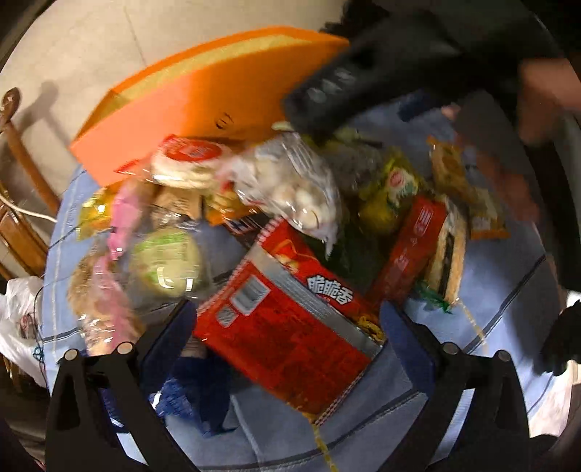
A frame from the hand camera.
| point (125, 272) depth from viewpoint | 15.0 cm. |
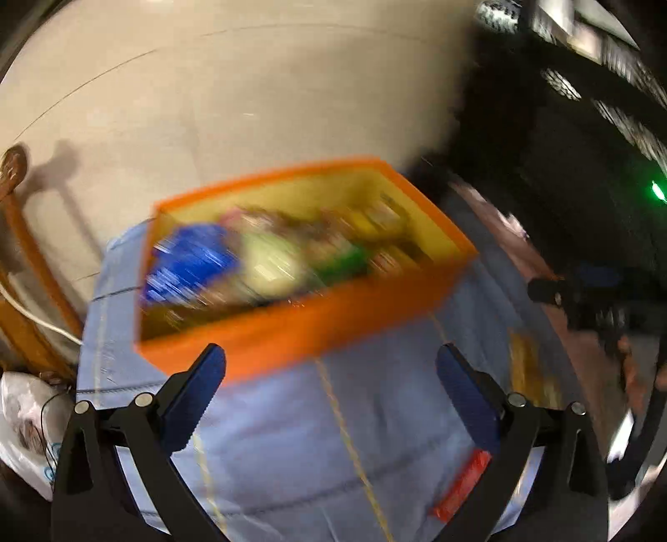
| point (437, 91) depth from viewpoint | 37.5 cm. |
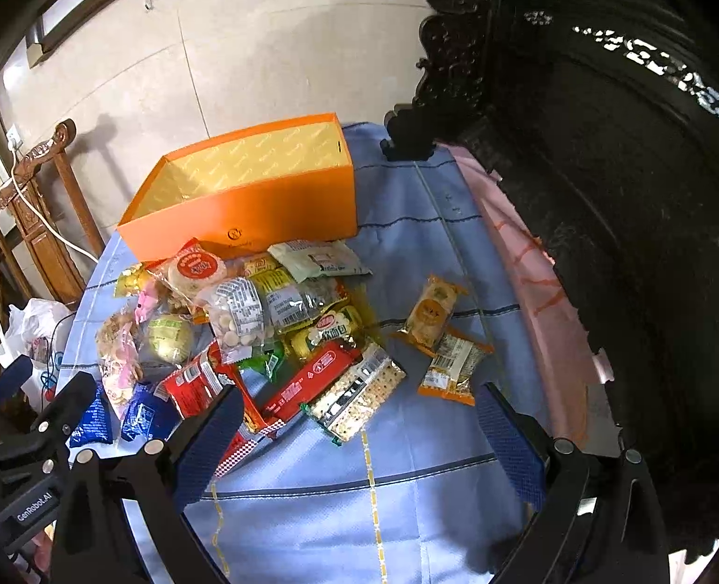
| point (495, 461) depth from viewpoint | 22.2 cm. |
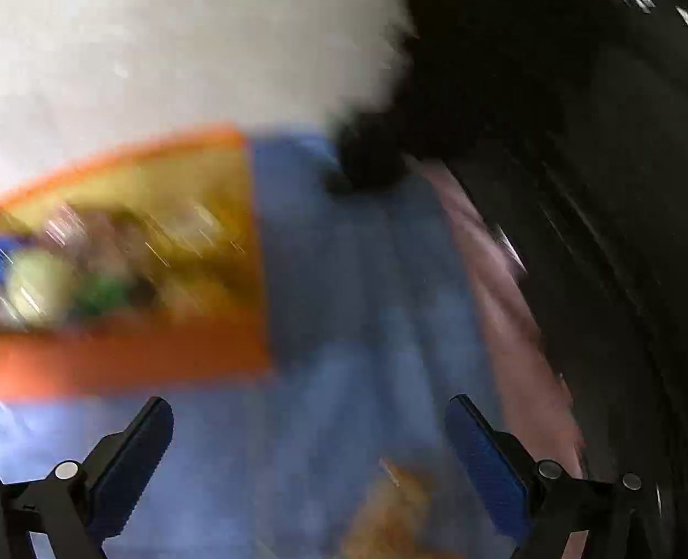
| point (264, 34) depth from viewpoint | 32.3 cm. |
